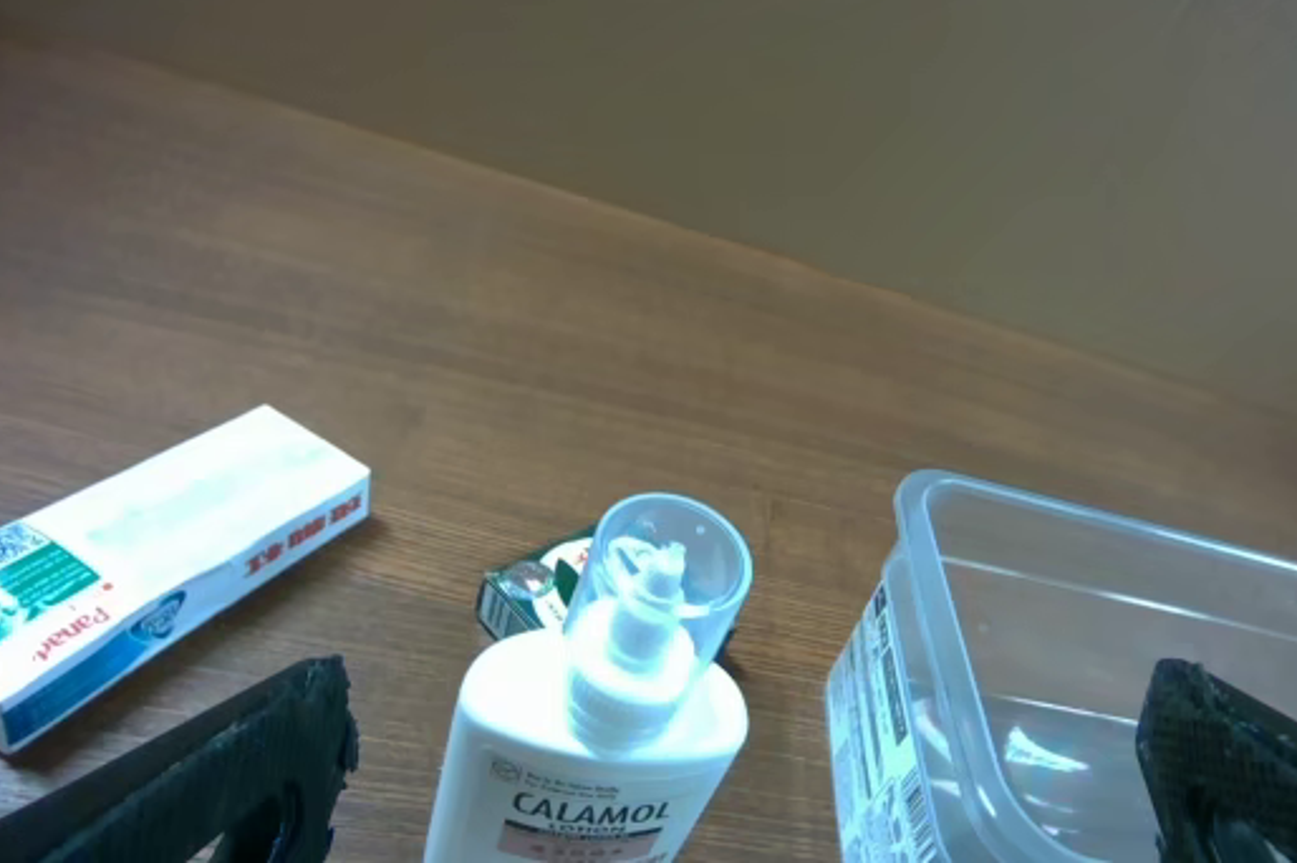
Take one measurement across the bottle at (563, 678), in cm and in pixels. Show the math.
Physical size ≈ 5.6 cm
Endpoints: (468, 676), (736, 684)
Apparent size = √((736 − 468)² + (684 − 676)²) = 268 px
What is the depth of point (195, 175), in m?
0.453
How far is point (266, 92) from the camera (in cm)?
55.4
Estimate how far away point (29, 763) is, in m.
0.209
